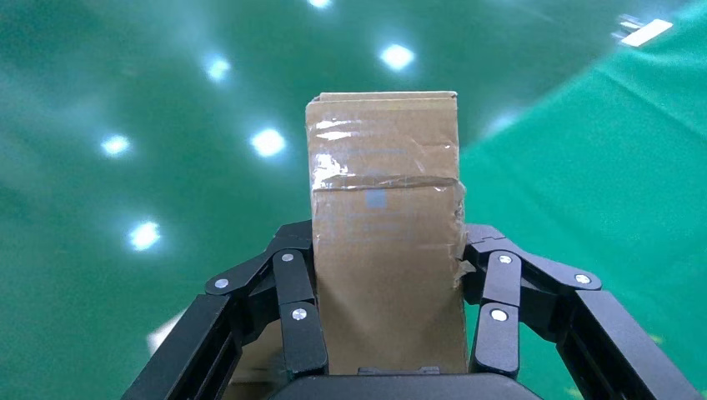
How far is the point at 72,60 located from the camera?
0.905 m

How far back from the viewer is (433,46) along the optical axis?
2.301ft

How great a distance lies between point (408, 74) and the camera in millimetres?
692

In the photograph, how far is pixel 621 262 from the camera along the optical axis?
1.633ft

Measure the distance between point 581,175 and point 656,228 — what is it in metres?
0.120

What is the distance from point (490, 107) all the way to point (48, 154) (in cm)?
95.4

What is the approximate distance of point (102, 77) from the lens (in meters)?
0.867

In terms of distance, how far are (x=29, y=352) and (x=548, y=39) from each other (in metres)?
1.122

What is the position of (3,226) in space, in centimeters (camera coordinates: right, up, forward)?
(-76.5, -4.8, 78.6)

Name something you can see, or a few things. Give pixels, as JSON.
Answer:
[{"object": "box", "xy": [386, 226]}]

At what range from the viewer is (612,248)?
0.507 m

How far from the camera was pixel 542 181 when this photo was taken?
0.566m

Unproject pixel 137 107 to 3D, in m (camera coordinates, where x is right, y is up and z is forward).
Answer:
(-0.494, 0.222, 0.819)

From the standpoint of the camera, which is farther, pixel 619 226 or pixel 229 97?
pixel 229 97

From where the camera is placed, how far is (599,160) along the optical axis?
557mm

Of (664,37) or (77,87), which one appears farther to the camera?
(77,87)

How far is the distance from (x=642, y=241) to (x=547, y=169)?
0.160 m
